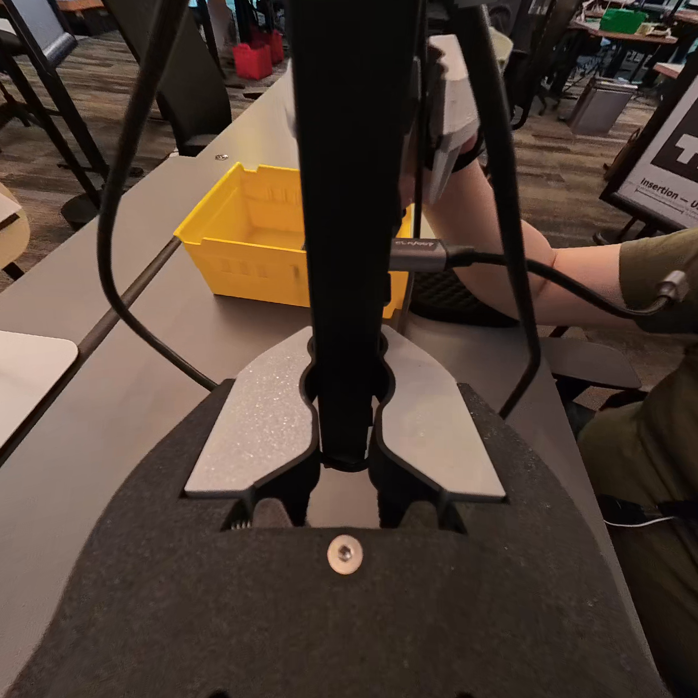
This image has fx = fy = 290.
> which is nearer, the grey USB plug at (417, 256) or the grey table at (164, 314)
The closer one is the grey USB plug.
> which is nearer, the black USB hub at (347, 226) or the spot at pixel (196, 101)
The closer one is the black USB hub at (347, 226).
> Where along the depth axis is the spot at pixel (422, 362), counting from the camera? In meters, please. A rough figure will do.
Estimated at 0.10 m.
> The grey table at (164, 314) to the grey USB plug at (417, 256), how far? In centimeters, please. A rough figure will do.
Straight line: 41 cm.
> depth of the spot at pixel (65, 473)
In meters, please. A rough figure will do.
Roughly 0.28 m.
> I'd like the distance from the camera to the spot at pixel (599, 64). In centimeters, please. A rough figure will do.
Looks like 372 cm.
